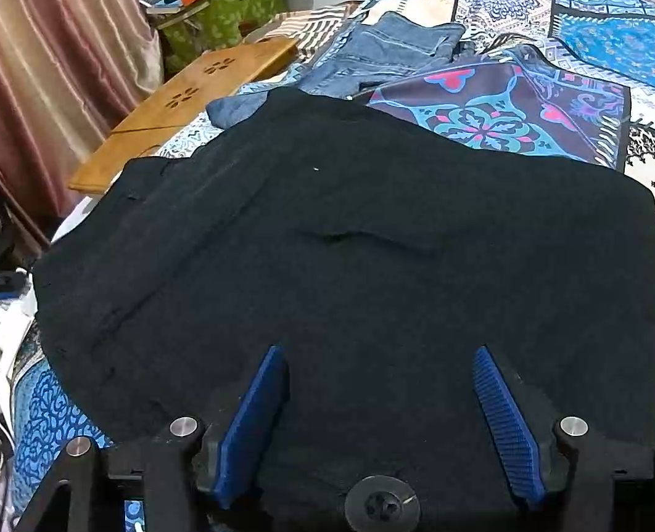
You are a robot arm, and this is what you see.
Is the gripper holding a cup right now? No, there's no cup between the fingers.
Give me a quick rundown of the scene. A large black cloth is spread over a patterned, patchwork-style cover, with two blue-padded gripper fingers in the foreground. Behind it are some folded blue denim and a wooden board-like item with paw-shaped cutouts. A shiny striped curtain hangs at the upper left.
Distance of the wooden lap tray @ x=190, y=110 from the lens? around 25.2 inches
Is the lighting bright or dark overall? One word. Bright
